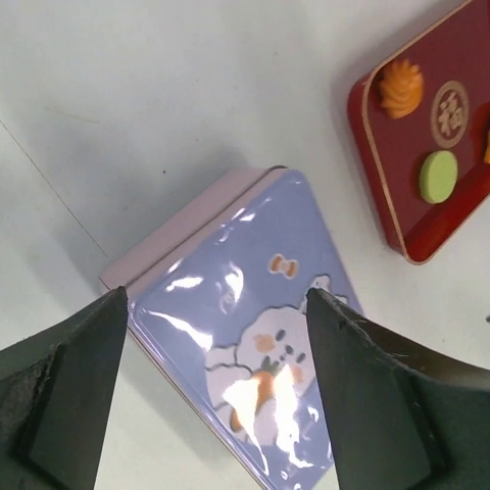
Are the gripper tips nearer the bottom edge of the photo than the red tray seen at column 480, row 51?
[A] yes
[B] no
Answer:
[A] yes
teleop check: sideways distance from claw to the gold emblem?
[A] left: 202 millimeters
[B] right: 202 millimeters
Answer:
[B] right: 202 millimeters
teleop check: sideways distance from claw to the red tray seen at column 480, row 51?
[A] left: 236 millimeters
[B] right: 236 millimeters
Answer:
[B] right: 236 millimeters
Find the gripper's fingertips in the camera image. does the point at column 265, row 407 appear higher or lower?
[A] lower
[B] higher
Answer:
[A] lower
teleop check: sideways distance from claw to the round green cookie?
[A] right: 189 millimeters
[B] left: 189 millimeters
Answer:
[A] right: 189 millimeters
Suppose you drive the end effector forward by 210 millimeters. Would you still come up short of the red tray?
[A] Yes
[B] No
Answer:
[A] Yes
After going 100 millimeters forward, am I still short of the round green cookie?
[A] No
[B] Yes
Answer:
[B] Yes
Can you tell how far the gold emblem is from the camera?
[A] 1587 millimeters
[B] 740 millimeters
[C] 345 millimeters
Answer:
[C] 345 millimeters
